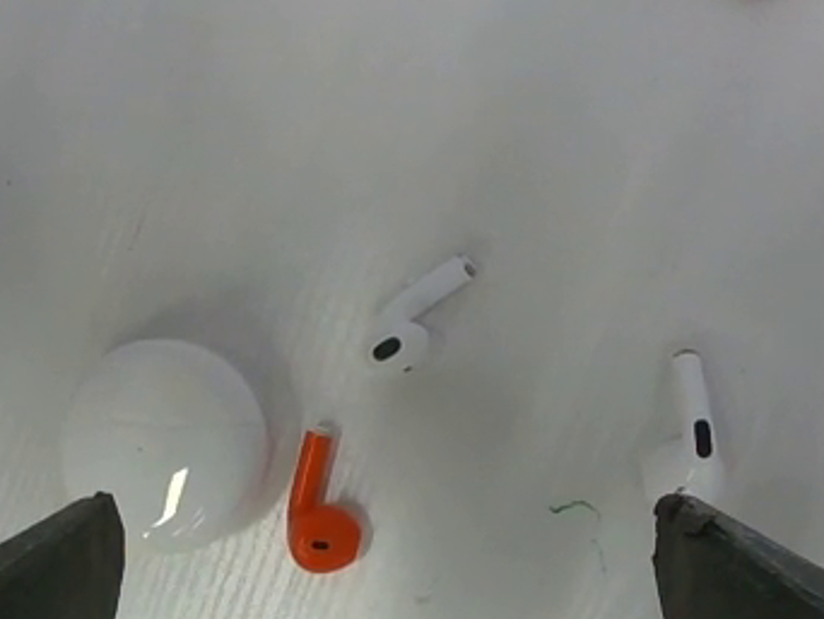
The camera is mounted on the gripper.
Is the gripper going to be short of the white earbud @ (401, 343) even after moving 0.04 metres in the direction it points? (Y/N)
Y
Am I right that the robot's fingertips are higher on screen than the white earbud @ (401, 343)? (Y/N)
N
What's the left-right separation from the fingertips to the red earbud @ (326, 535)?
Left by 1.4 centimetres
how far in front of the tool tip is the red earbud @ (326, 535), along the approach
2.8 centimetres
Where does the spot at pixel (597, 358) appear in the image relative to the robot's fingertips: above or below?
Above
